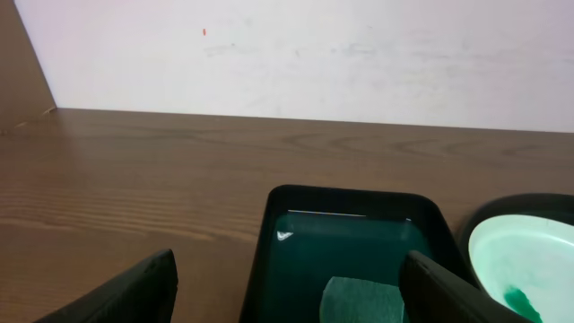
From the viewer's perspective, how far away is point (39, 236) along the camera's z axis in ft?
1.033

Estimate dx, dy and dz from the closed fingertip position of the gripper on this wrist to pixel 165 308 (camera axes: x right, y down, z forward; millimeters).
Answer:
(-36, 10, -8)

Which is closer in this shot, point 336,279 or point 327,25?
point 336,279

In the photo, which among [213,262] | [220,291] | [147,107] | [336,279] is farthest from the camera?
[147,107]

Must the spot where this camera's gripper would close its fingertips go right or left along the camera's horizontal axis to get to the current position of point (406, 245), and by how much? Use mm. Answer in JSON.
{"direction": "right", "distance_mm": 128}

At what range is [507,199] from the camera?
0.373 meters

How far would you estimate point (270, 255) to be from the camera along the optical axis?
0.297 m

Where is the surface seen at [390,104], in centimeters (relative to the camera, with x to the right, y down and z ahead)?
(20.1, -11.4, 57.8)

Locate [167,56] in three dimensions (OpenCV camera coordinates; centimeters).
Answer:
(-23.6, -20.2, 55.9)

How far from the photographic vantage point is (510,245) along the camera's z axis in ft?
1.013

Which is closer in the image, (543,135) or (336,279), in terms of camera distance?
(336,279)

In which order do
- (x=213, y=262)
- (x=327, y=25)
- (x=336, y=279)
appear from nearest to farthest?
(x=336, y=279) → (x=213, y=262) → (x=327, y=25)

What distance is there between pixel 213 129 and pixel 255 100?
0.106 m

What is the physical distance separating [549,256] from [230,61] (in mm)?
544

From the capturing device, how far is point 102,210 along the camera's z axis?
0.353 meters

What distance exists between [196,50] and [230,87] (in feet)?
0.295

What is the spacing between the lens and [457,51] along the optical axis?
516mm

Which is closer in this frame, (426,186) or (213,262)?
(213,262)

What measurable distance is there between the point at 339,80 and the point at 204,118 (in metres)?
0.282

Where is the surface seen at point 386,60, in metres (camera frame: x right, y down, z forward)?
(0.178, -0.186, 0.534)

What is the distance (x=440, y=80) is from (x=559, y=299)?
0.401 m

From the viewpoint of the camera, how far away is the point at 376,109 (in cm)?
58.6

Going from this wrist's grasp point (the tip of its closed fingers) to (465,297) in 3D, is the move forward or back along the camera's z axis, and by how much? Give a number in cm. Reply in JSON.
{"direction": "back", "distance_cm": 3.2}

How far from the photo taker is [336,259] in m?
0.296

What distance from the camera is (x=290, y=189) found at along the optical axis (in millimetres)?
337

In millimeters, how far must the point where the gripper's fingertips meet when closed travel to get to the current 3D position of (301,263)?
208

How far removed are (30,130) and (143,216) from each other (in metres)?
0.381
